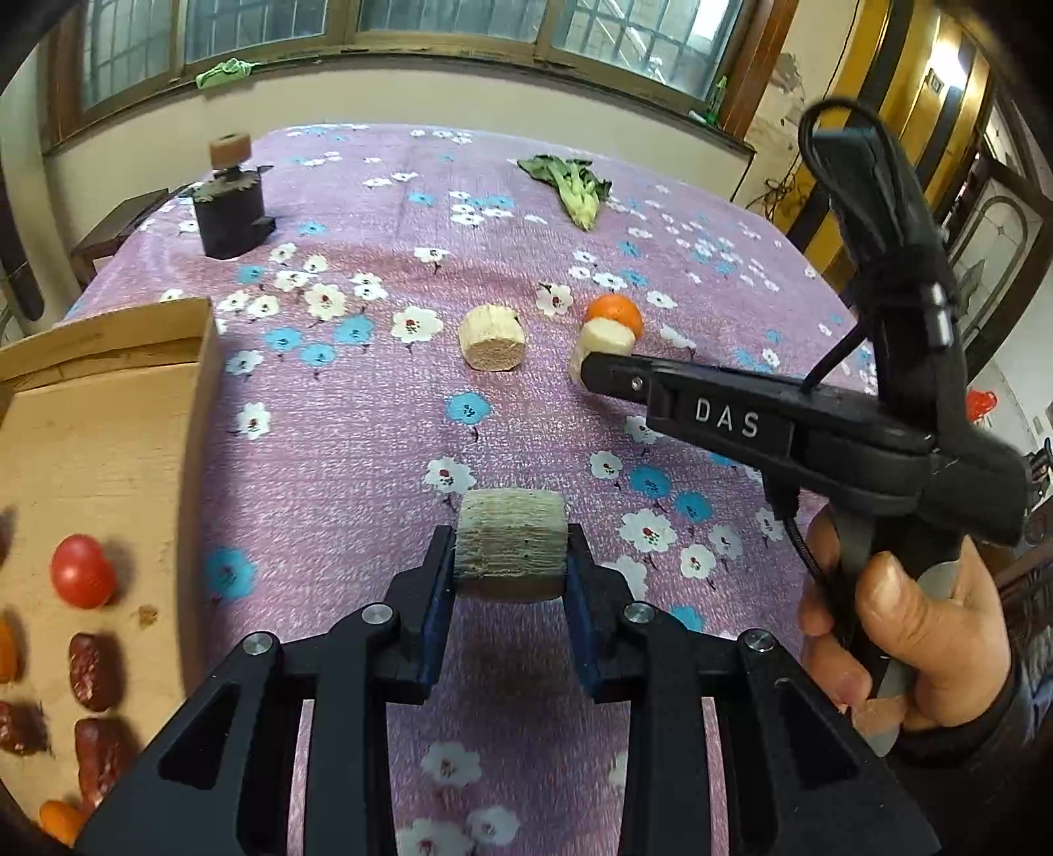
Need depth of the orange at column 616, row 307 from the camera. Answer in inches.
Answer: 8.5 inches
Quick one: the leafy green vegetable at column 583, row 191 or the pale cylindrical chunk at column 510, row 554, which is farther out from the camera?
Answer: The leafy green vegetable
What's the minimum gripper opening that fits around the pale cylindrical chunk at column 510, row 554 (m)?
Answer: 0.029 metres
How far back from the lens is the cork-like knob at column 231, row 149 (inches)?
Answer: 7.1 inches
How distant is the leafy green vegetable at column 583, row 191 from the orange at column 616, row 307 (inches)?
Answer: 8.4 inches
